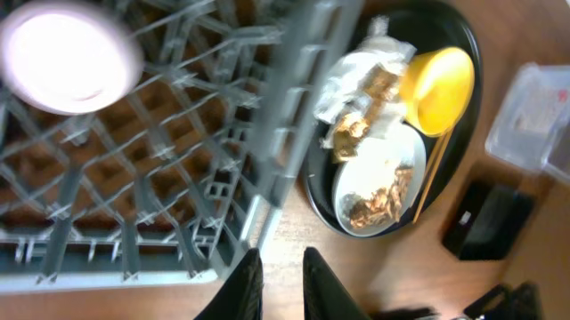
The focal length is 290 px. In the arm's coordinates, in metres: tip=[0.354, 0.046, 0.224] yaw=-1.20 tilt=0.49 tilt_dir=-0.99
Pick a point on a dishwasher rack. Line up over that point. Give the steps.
Dishwasher rack: at (143, 181)
Spot straight below the gripper: (178, 122)
Offset right in the image ~ -0.039 m
Offset up in the image ~ -0.053 m
Image right, in the arm's axes = (cos(yaw), sin(yaw)) = (cos(-1.20), sin(-1.20)) = (0.362, -0.932)
Image up, in the arm's axes = (-sin(yaw), cos(yaw)) = (0.932, 0.362)
Move = offset right * image right + offset up * image up = -0.039 * (0.362, -0.932) + (-0.053) * (0.932, 0.362) = (-0.064, 0.017) m
New position = tip + move = (0.354, 0.046) + (-0.064, 0.017) = (0.290, 0.063) m
Distance to move = sqrt((-0.064)**2 + 0.017**2) = 0.066 m
Lined up before moving (within 0.02 m)? 0.066 >= 0.02, so no
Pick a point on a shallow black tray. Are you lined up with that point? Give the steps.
Shallow black tray: at (428, 25)
Spot straight below the gripper: (178, 122)
Offset right in the image ~ 0.346 m
Offset up in the image ~ 0.105 m
Image right, in the arm's axes = (cos(yaw), sin(yaw)) = (cos(-1.20), sin(-1.20)) = (0.362, -0.932)
Image up, in the arm's axes = (-sin(yaw), cos(yaw)) = (0.932, 0.362)
Move = offset right * image right + offset up * image up = 0.346 * (0.362, -0.932) + 0.105 * (0.932, 0.362) = (0.223, -0.284) m
New position = tip + move = (0.354, 0.046) + (0.223, -0.284) = (0.577, -0.238) m
Distance to move = sqrt(0.223**2 + (-0.284)**2) = 0.361 m
Lined up (within 0.02 m)? 0.361 >= 0.02, so no
